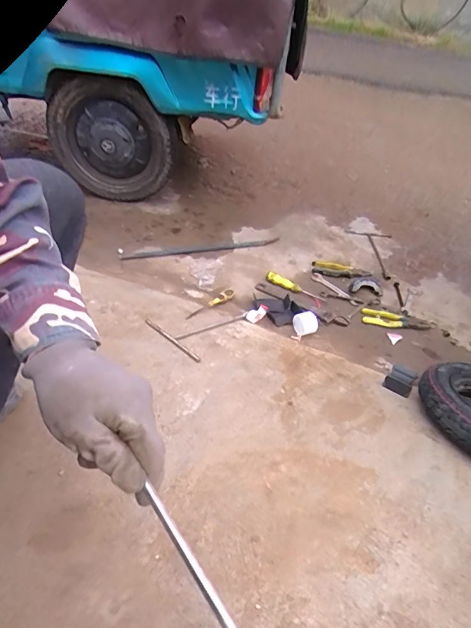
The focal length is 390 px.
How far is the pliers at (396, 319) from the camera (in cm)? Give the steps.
Edge pixels: (362, 314), (431, 327)
Actual size across the view ≈ 20.6 cm
Size in the image = sqrt((431 - 362)^2 + (327 - 314)^2) = 70 px
Depth = focal length * actual size / size in the image = 390 * 20.6 / 70 = 114.8 cm
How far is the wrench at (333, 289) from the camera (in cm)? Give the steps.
Edge pixels: (311, 274), (357, 304)
Actual size across the view ≈ 17.0 cm
Size in the image = sqrt((357 - 311)^2 + (304 - 274)^2) = 55 px
Depth = focal length * actual size / size in the image = 390 * 17.0 / 55 = 120.5 cm
